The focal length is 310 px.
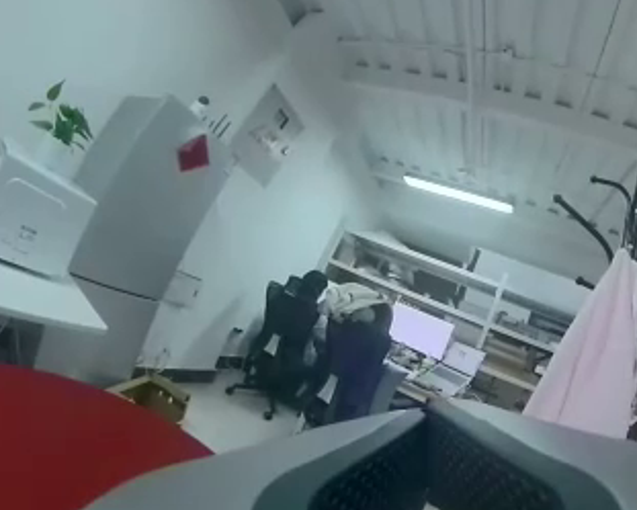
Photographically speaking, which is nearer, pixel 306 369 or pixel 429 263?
pixel 306 369

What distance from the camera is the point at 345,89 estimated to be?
2.579m

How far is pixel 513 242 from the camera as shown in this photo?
326.1cm

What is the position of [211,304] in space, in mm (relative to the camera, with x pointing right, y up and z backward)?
(-775, -347, -2308)

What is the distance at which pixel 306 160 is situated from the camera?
2573mm

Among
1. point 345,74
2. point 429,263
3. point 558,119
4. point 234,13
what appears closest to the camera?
point 558,119

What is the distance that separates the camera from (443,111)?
233.7 cm

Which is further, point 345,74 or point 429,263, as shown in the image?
point 429,263

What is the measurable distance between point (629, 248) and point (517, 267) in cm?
368.3

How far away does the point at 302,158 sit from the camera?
2.531 metres

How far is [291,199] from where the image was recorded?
265.2 centimetres

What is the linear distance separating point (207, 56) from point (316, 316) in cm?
185.9

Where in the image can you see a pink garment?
(595, 349)

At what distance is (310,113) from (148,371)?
2.146m

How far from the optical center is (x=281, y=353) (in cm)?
234.4

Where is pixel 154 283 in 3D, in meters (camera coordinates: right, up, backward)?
(-0.787, -0.132, -1.504)

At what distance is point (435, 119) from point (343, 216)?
1.560 meters

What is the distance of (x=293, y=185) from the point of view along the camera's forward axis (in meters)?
2.588
